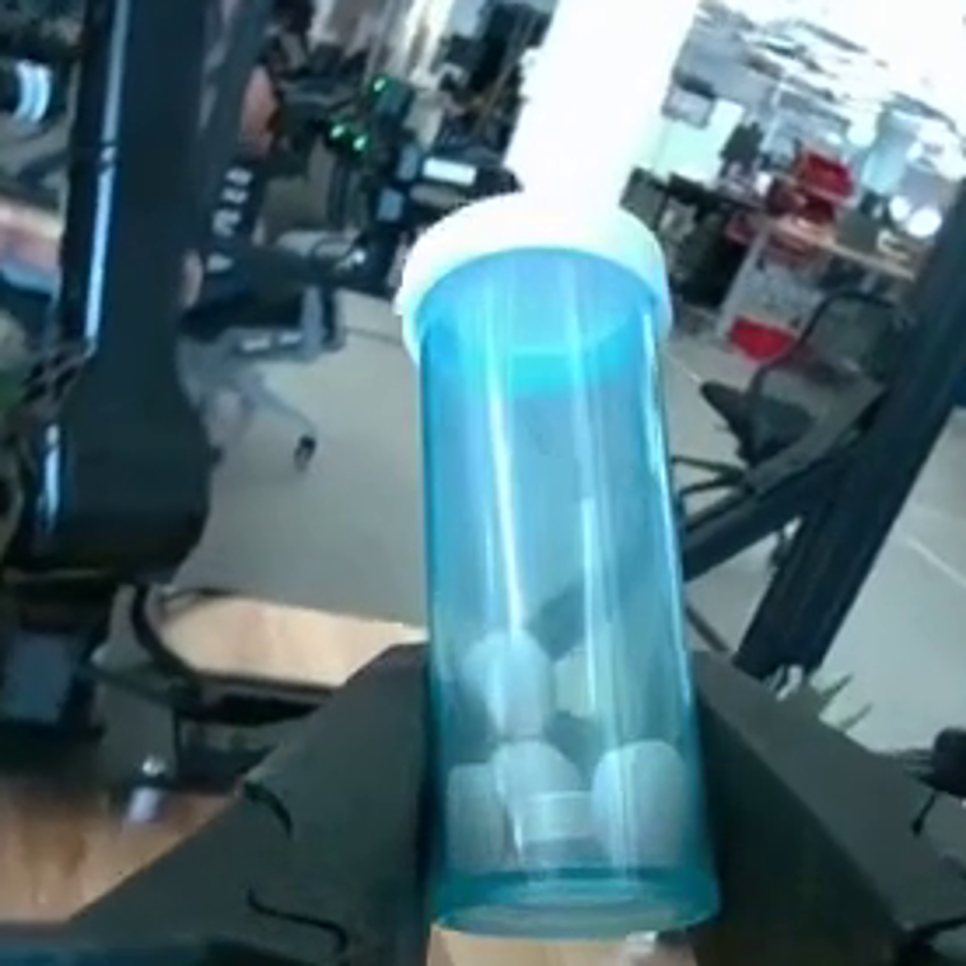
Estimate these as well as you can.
**Can I get the width of the bottle at <533, 299>?**
0.022 m

